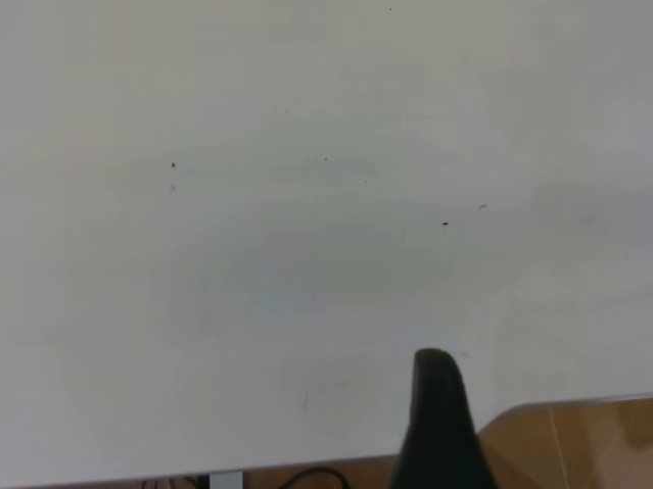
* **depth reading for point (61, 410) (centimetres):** 41.3
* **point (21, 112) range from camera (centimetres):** 50.4
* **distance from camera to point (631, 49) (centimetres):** 51.6
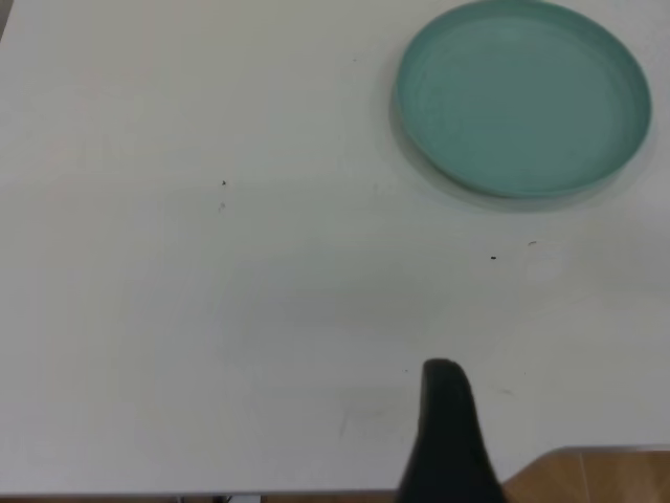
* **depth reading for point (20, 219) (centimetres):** 48.3
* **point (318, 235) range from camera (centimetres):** 47.5
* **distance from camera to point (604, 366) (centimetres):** 42.9
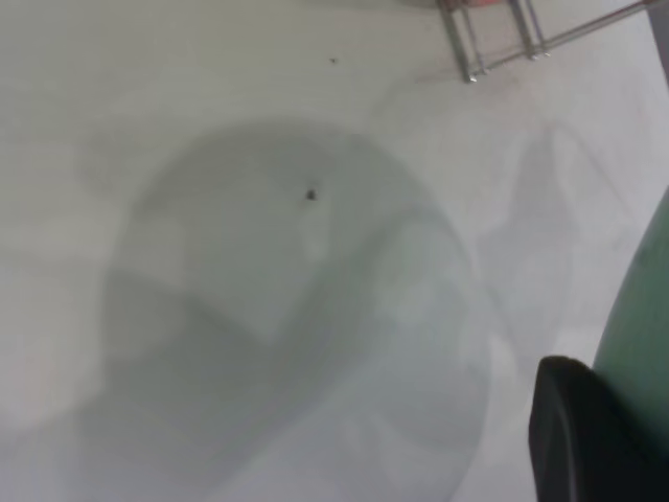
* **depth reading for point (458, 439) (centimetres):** 32.2
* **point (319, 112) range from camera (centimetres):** 27.4
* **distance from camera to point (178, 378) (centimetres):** 20.6
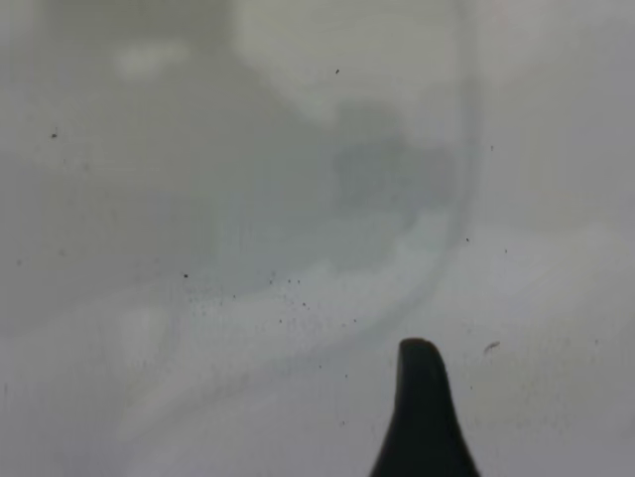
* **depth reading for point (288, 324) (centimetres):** 21.4
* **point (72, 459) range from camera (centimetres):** 21.1
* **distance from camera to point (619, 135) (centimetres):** 22.2
